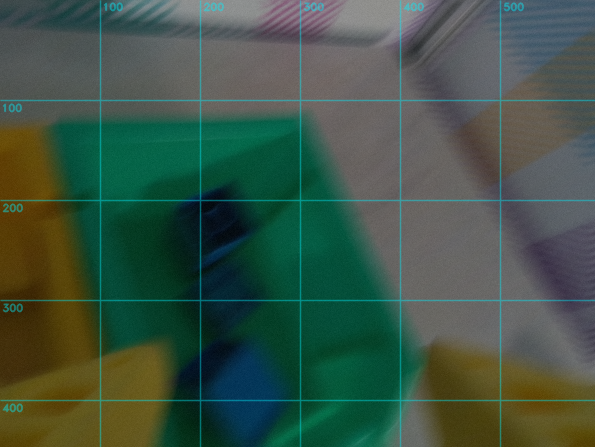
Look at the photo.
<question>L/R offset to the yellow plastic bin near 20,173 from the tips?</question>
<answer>left by 9.7 centimetres</answer>
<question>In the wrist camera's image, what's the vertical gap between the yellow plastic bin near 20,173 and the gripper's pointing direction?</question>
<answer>up by 3.2 centimetres</answer>
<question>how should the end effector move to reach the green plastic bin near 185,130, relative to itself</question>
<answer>left by 4.7 centimetres; up by 3.9 centimetres; forward by 9.6 centimetres</answer>
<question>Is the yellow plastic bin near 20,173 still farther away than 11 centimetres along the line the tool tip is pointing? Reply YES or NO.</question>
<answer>NO</answer>
